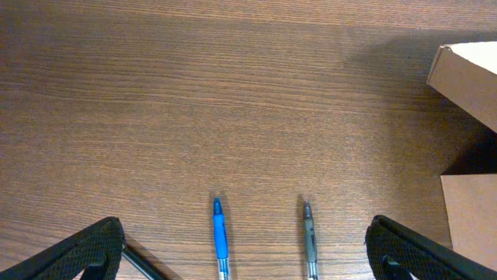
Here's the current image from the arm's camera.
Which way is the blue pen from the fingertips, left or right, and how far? 3.0 centimetres to the left
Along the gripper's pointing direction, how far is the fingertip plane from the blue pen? around 11.7 centimetres
